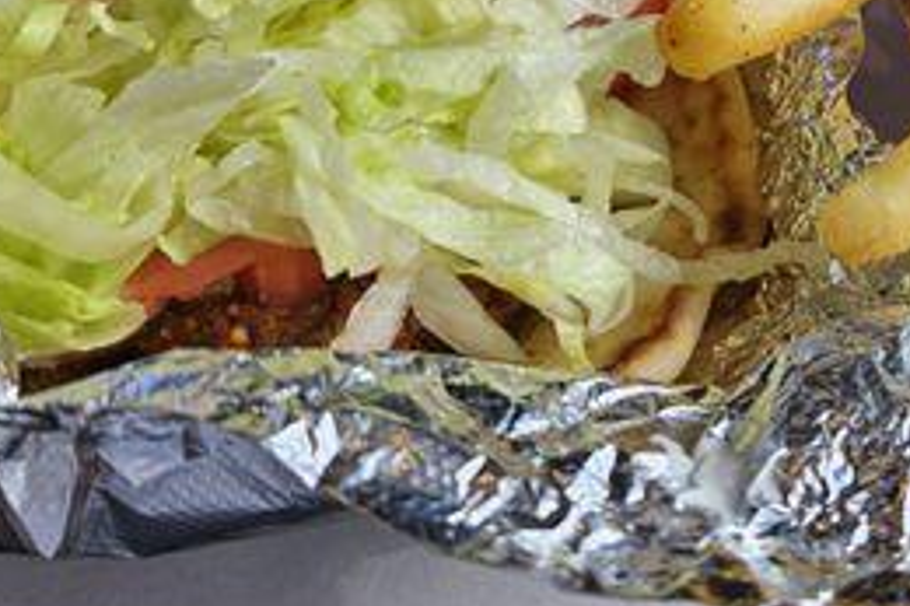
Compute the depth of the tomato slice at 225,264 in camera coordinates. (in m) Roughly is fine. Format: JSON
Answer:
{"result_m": 0.36}
